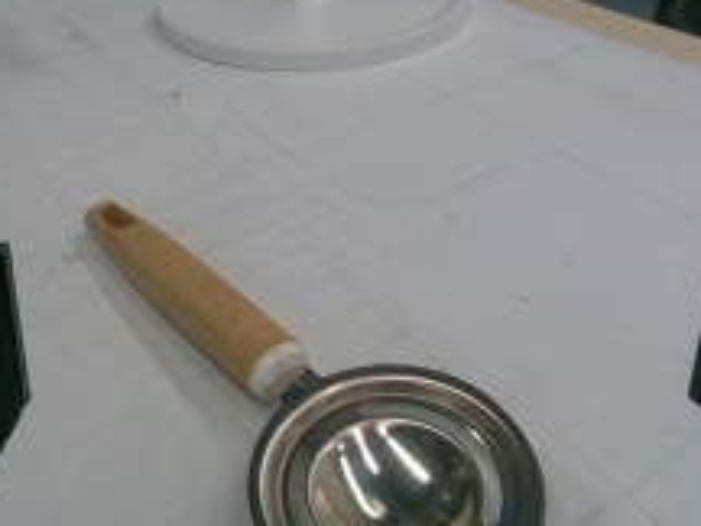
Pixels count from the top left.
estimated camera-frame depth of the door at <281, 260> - Can't see any door.
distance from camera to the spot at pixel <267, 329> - 20.8 cm.
